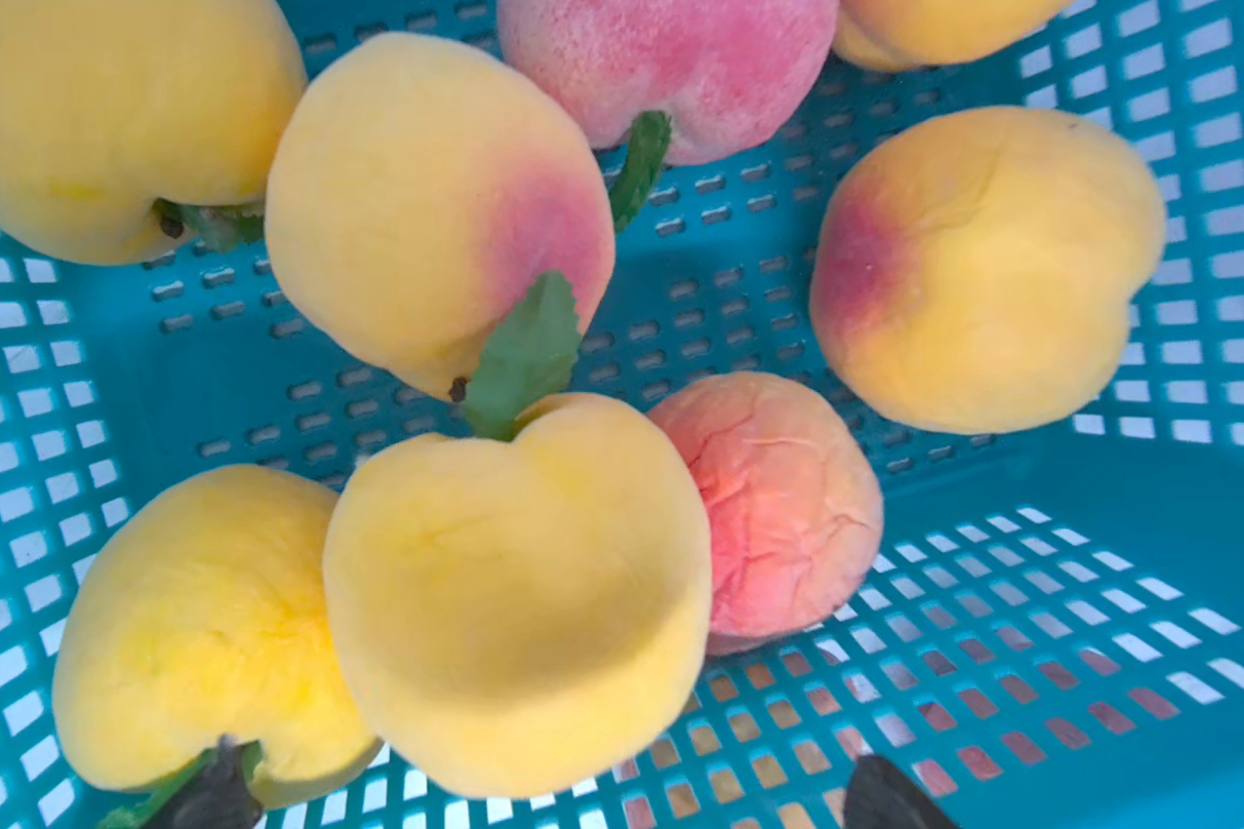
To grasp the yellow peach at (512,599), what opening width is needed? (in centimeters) 6.9 cm
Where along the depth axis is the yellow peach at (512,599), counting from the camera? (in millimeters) 111 mm
